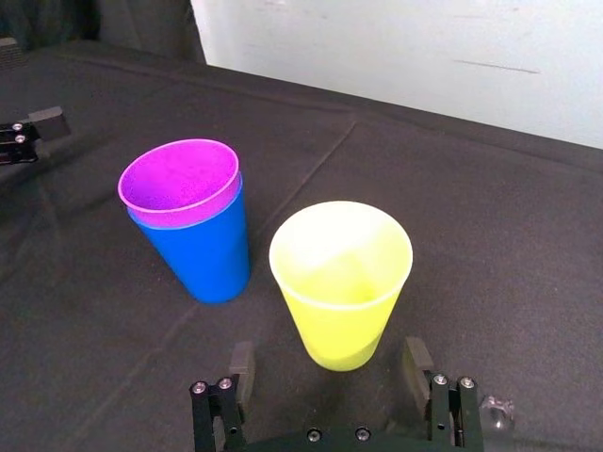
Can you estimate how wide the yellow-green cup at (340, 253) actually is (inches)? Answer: That'd be about 2.3in.
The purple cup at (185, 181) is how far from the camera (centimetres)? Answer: That's 23.0cm.
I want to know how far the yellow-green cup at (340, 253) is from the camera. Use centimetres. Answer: 20.8cm.
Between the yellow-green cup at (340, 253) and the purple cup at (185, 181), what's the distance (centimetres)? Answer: About 10.6cm.
